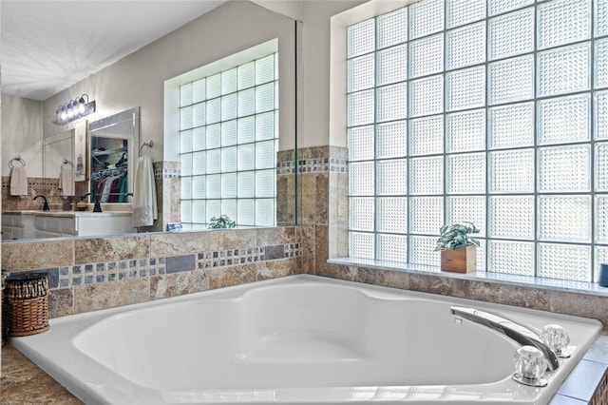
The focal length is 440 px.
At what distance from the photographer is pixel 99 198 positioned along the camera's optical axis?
1787mm

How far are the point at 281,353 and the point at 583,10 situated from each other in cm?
201

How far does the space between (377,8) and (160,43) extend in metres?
1.18

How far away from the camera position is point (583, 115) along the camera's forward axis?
1.85 metres

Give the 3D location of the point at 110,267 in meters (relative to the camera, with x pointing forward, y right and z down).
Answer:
(1.84, -0.80, 0.27)

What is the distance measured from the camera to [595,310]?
5.44 feet

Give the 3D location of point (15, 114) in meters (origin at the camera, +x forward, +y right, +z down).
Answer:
(1.59, -1.03, -0.31)

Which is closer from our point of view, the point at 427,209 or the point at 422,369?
the point at 422,369

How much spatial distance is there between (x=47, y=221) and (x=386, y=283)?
61.2 inches

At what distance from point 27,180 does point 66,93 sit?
1.19 ft

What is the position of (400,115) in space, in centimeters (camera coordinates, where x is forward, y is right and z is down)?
(243, 53, -47)

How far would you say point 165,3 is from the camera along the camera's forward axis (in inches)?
81.0

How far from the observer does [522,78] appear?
2004mm

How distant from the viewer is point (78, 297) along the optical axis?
174 centimetres

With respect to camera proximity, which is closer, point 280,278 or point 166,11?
point 166,11

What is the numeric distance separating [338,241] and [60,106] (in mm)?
1582

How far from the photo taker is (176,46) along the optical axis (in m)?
2.10

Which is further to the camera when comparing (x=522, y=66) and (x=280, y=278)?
(x=280, y=278)

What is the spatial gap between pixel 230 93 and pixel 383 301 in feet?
4.42

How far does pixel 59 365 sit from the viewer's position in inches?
47.8

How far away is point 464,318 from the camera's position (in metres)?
1.43
